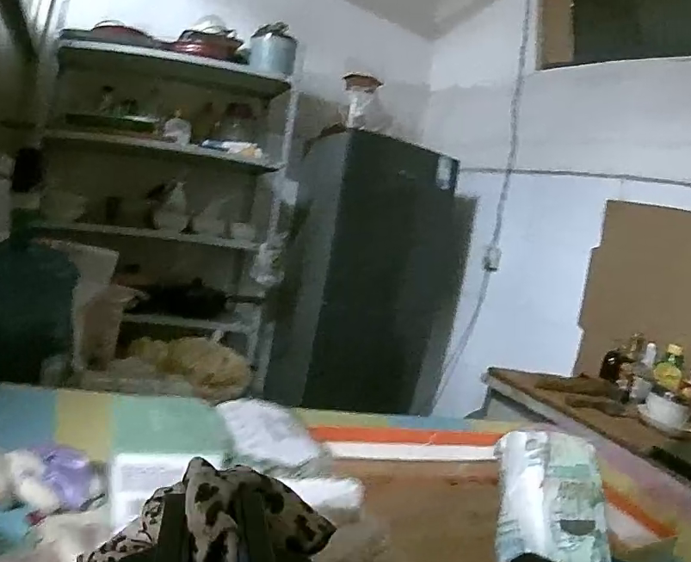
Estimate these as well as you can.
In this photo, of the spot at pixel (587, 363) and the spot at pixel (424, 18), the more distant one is the spot at pixel (424, 18).
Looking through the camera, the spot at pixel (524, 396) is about 1.32 metres away.
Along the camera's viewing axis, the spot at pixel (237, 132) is 2.28 metres out.
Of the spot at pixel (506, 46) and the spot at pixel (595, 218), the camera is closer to the spot at pixel (595, 218).
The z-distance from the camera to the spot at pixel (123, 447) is 0.25 metres.
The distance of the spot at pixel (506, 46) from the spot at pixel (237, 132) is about 1.37 metres.
